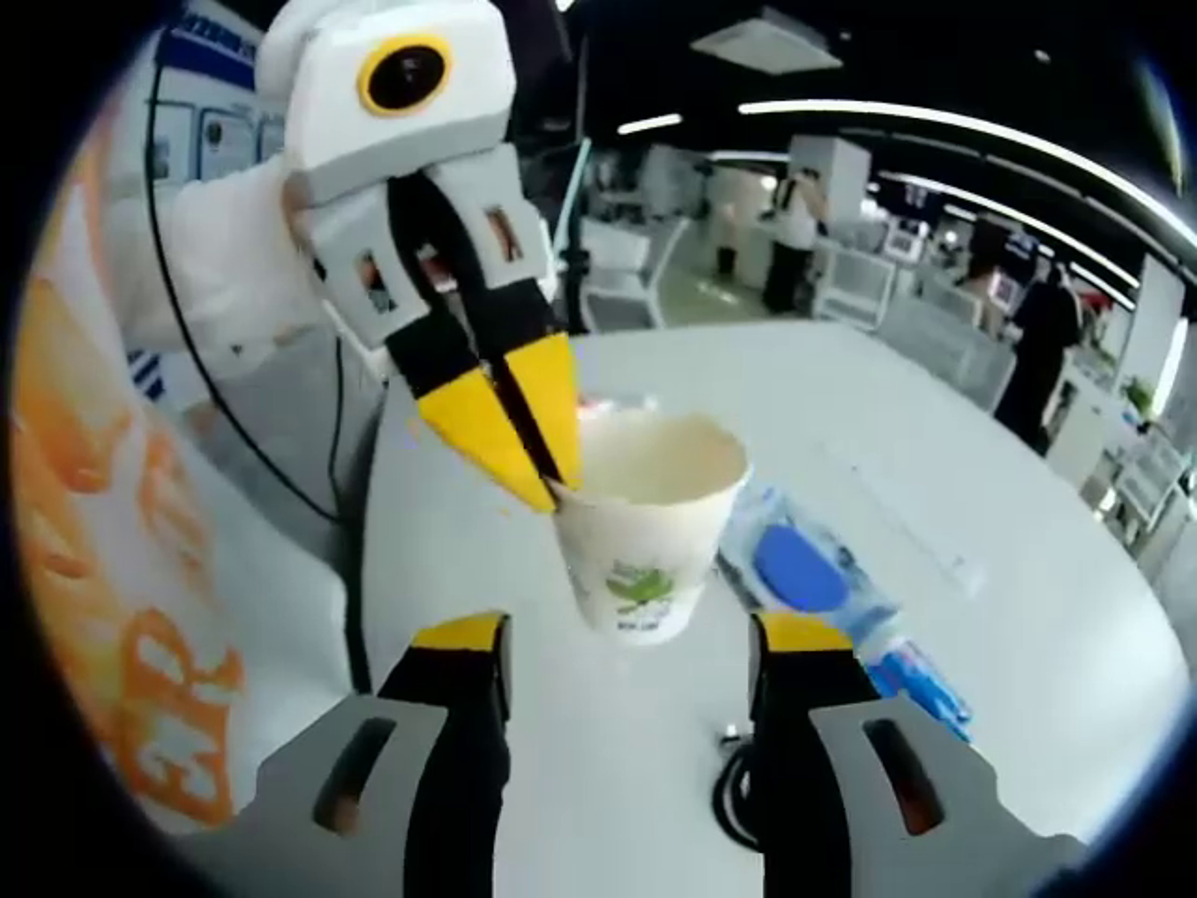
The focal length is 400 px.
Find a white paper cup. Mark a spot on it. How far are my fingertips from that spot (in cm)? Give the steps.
Where the fingertips would meet: at (654, 600), depth ≈ 12.8 cm
White paper cup: at (663, 477), depth ≈ 15.9 cm
Ahead = object depth - fingertip depth = 15.9 - 12.8 = 3.1 cm
Right of the fingertips ≈ 0.6 cm
Down from the fingertips ≈ -3.9 cm
Straight-line distance = √(ahead² + right² + down²) = √(3.1² + 0.6² + (-3.9)²) = 5.0 cm
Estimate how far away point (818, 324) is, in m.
0.966
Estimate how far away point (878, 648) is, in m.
0.236
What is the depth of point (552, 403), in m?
0.109
